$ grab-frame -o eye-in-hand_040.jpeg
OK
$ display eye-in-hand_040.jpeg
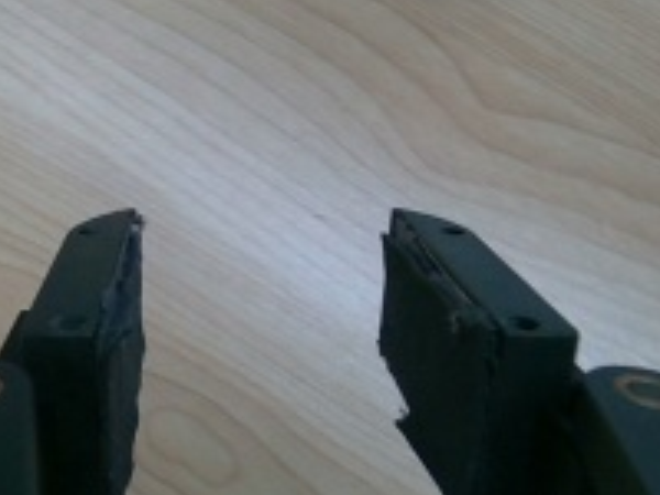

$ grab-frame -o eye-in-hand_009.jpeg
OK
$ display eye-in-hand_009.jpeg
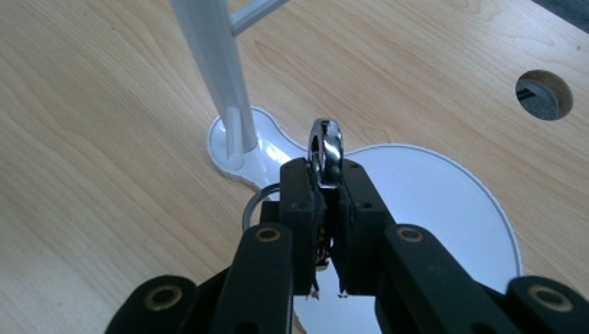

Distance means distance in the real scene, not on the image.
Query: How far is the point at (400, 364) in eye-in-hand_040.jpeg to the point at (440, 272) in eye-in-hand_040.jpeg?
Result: Around 0.6 inches
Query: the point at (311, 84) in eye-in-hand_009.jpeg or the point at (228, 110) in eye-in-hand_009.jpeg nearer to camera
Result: The point at (228, 110) in eye-in-hand_009.jpeg
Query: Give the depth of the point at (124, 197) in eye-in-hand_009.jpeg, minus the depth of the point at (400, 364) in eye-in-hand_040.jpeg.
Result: 5.7 inches
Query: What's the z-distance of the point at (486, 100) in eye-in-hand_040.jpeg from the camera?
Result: Around 8.2 inches
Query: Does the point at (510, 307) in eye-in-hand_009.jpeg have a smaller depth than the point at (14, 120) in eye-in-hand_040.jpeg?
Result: Yes
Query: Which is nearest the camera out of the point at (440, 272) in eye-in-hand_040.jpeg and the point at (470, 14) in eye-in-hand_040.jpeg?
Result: The point at (440, 272) in eye-in-hand_040.jpeg
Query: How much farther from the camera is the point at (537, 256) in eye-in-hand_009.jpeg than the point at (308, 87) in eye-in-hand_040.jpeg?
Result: 1.4 inches
